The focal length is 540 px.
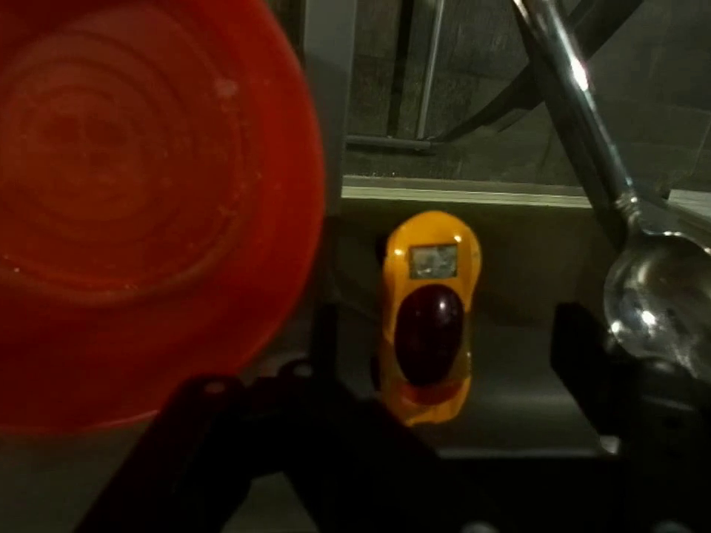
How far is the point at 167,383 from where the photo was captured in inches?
6.15

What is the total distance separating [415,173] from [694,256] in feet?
2.540

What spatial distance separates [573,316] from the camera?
0.500 ft

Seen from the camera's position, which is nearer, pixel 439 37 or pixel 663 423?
pixel 663 423

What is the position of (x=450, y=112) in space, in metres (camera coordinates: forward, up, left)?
(0.919, 0.259, -0.160)

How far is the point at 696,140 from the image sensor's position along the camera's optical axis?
91.2 cm

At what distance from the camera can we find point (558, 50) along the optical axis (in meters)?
0.151

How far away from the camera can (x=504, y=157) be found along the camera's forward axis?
0.933 metres

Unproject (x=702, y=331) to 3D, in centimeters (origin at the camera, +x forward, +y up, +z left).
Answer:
(17.2, -2.0, -10.9)

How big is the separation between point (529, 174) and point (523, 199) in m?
0.055

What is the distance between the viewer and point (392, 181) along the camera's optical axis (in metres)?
0.925

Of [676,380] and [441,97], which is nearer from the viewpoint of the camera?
[676,380]

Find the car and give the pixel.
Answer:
[431, 318]

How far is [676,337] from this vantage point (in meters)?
0.174

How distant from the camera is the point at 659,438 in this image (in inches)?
3.57

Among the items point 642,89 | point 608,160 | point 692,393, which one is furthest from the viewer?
point 642,89

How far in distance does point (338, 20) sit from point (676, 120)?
91.3 centimetres

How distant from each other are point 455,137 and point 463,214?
15.3 centimetres
